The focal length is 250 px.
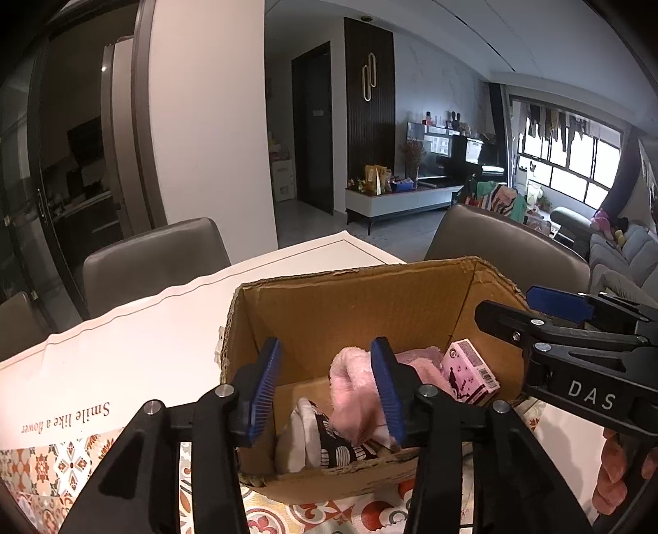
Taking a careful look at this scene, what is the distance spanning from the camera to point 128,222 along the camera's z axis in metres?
1.102

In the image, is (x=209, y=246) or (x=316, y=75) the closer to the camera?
(x=209, y=246)

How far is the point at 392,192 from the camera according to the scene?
2304 mm

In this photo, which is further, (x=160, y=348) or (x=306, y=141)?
(x=306, y=141)

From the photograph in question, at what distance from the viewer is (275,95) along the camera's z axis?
2.906 metres

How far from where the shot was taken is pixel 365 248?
570 mm

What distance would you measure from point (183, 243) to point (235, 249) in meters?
0.893

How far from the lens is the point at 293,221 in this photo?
109.44 inches

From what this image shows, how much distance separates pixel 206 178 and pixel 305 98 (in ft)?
7.529

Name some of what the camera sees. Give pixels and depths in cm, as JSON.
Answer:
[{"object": "open cardboard box", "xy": [354, 304], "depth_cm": 21.8}, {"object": "black-and-white patterned cloth", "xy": [329, 444], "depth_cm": 14.8}, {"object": "pink fluffy headband", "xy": [350, 390], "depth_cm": 20.5}]

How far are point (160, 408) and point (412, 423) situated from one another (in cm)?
8.2

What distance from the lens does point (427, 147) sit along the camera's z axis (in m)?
2.660

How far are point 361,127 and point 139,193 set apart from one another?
2.078 metres

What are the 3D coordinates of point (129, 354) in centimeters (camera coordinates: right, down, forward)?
(-31.1, 11.9, 30.0)

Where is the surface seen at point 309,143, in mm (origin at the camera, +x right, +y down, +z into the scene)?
(-210, -1700, 2824)

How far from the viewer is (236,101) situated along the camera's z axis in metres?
0.946

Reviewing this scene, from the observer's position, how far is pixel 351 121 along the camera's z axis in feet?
6.876

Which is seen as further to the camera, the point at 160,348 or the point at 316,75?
the point at 316,75
